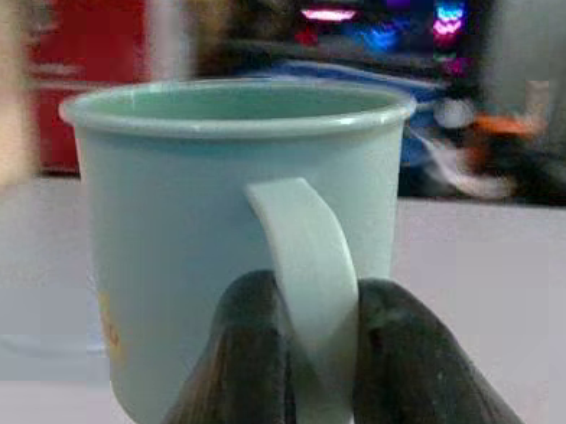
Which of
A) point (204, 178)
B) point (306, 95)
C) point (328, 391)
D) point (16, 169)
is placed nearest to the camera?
point (328, 391)

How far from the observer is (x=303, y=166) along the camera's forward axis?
0.353 ft

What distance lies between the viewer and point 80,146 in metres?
0.130

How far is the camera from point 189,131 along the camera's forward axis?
0.344 ft

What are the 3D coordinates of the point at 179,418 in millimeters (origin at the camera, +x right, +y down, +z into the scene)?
(-11, 23, 63)

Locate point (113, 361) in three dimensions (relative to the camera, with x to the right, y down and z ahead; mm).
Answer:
(-44, 38, 147)

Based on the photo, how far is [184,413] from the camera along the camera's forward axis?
0.208 ft

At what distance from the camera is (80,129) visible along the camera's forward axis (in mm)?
125

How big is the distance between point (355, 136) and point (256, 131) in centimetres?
2.0

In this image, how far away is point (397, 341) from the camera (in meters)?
0.072

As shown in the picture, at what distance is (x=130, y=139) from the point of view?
113mm

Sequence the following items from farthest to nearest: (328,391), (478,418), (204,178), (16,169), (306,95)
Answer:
(16,169) > (306,95) > (204,178) > (328,391) > (478,418)

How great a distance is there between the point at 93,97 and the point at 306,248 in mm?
87

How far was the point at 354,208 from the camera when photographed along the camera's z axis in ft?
0.389

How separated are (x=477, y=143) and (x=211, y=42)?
45.5 centimetres

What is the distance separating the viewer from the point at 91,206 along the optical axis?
134 millimetres

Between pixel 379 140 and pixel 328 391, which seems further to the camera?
pixel 379 140

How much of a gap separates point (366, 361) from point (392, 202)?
6.5 centimetres

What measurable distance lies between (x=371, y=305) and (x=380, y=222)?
5.0cm

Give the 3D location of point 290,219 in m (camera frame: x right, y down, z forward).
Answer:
(0.001, 0.001, 0.094)

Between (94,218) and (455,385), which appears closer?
(455,385)

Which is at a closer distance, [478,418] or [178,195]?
[478,418]
